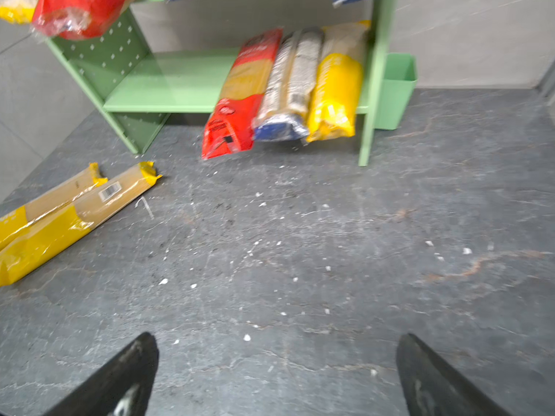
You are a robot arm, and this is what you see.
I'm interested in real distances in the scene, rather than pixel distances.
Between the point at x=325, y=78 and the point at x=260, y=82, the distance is 0.102 m.
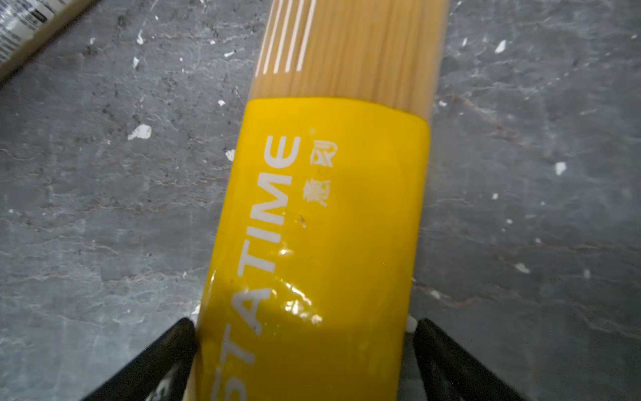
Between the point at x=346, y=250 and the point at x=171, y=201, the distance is 0.092 m.
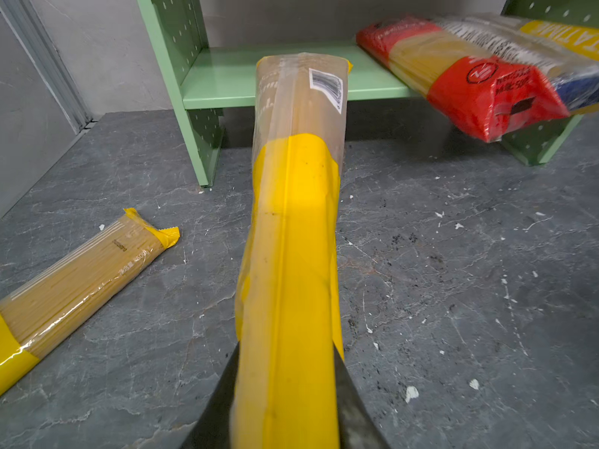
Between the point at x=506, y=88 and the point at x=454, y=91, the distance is 0.036 m.
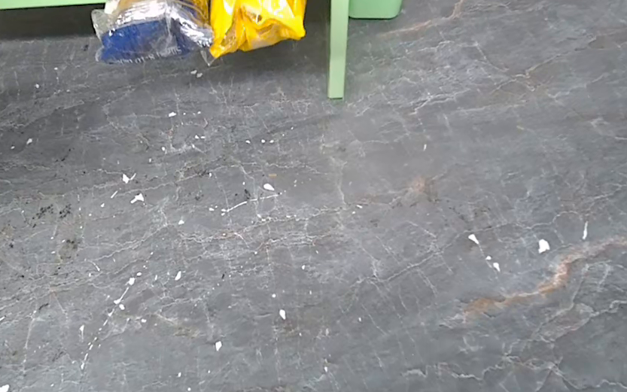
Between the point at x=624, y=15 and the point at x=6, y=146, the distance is 0.592 m.
